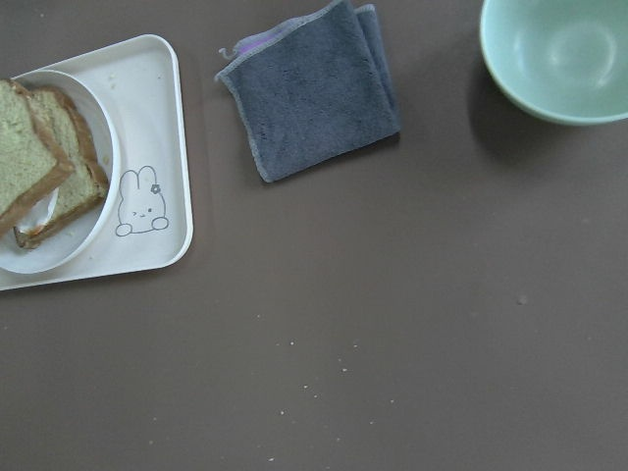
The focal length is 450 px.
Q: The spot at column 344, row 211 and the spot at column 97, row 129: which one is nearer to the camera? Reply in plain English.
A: The nearer to the camera, of the spot at column 344, row 211 and the spot at column 97, row 129, is the spot at column 344, row 211.
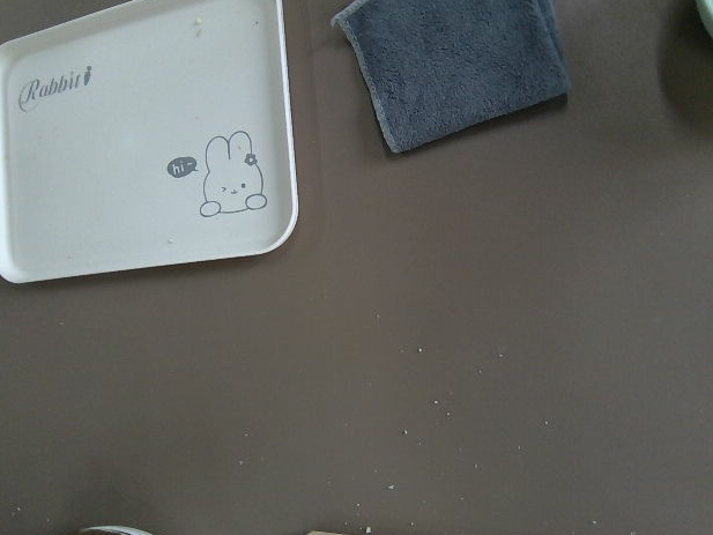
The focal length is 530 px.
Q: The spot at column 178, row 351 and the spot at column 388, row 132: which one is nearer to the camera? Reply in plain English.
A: The nearer to the camera, of the spot at column 178, row 351 and the spot at column 388, row 132, is the spot at column 388, row 132.
